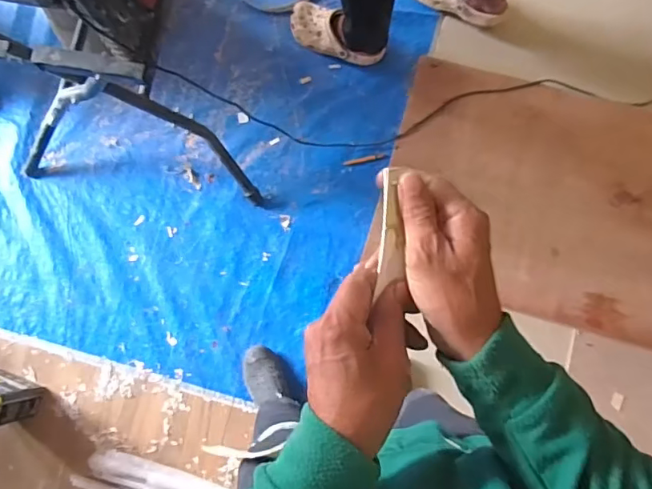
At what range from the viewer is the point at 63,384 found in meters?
1.386

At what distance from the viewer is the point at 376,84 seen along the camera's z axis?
1481 millimetres

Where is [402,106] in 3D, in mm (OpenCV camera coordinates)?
(209, -383, 1480)

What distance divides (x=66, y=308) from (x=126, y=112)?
57.0cm

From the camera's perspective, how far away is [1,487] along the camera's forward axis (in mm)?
1281

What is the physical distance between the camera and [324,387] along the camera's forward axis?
1.112 ft

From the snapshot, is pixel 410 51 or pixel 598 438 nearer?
pixel 598 438

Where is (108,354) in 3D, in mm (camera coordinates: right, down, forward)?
(-587, 298, 1373)

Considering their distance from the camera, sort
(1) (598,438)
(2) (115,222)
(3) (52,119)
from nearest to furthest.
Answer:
(1) (598,438) → (3) (52,119) → (2) (115,222)

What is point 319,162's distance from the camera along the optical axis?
1.482 metres

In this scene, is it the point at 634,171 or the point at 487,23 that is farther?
the point at 487,23

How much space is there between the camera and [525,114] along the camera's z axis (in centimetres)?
140.5

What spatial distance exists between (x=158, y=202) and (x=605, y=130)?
1172 millimetres

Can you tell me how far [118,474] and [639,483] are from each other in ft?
4.159

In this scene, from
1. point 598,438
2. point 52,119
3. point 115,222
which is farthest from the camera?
point 115,222

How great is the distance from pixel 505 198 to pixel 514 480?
1.167 metres

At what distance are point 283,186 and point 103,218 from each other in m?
0.512

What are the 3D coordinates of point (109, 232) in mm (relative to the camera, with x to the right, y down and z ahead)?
(-611, -32, 1440)

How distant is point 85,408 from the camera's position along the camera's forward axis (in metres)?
1.386

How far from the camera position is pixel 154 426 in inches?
53.97

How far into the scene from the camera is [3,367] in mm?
1343

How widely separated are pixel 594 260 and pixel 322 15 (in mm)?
956

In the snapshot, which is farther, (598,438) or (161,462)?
(161,462)
